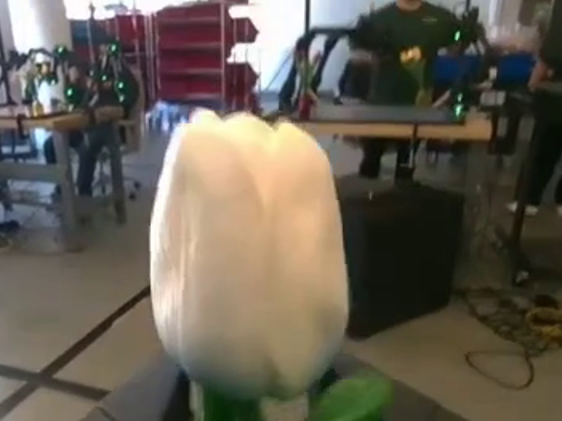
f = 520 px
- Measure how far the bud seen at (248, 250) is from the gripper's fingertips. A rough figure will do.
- 0.04 m.
